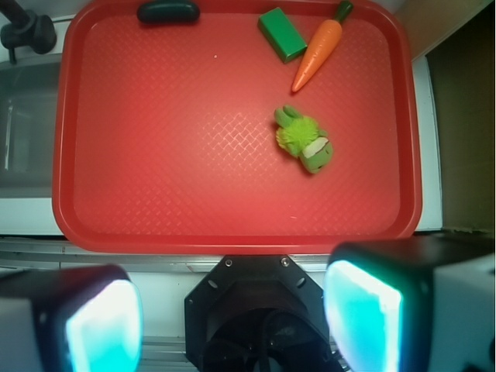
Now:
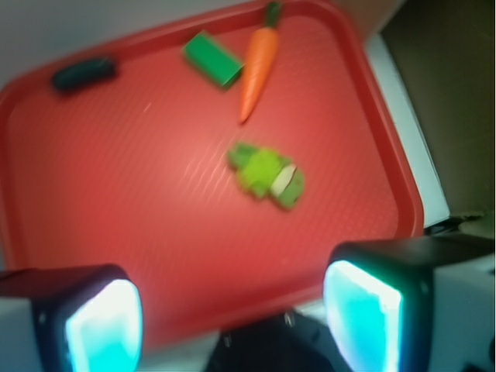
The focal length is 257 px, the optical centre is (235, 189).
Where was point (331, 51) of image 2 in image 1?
[382, 58]
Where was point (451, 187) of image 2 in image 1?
[450, 203]
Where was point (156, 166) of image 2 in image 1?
[209, 107]
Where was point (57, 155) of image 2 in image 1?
[126, 72]
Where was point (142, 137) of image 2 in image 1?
[204, 79]
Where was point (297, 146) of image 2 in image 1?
[332, 127]
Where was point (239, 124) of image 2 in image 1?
[291, 93]
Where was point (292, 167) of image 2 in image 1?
[325, 139]
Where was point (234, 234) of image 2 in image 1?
[258, 183]
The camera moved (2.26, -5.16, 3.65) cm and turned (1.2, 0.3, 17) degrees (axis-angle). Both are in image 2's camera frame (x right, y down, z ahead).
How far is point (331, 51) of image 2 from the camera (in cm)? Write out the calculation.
Same point in image 1: (382, 58)
Lens distortion: too large to triangulate
Depth ≈ 27.3 cm
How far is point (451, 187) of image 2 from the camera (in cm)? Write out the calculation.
Same point in image 1: (450, 203)
Lens distortion: too large to triangulate
Depth ≈ 25.3 cm
